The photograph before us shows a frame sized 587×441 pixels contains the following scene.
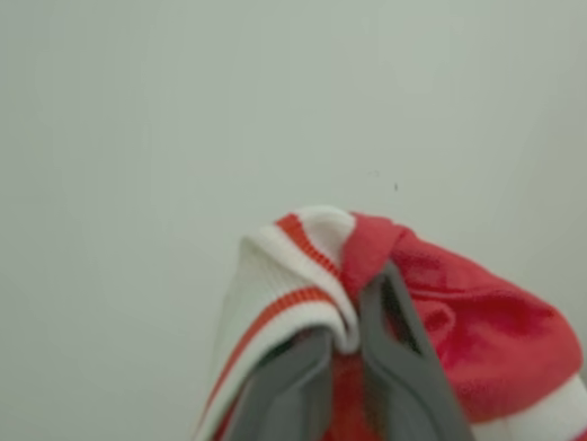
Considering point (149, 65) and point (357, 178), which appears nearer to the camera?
point (149, 65)

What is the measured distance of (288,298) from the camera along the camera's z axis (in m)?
0.094

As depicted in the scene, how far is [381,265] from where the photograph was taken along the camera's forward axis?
0.328 ft

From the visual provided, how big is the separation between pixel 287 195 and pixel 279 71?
0.401 ft

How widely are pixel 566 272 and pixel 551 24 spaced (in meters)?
0.369

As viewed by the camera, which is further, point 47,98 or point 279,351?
point 47,98

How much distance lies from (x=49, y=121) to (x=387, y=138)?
0.337 metres

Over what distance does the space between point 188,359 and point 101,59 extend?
29.3cm

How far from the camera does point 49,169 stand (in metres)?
0.459

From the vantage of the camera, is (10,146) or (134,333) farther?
(134,333)

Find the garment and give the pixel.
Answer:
(499, 342)

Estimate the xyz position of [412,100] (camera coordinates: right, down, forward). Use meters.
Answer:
(0.134, -0.134, 0.608)

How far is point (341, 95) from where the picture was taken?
56.5 cm

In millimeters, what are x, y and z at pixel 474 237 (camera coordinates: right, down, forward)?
(237, 22, 702)

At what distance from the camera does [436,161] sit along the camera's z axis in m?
0.644

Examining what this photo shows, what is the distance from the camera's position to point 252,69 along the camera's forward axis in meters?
0.517

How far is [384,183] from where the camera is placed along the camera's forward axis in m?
0.618

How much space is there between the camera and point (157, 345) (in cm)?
53.6
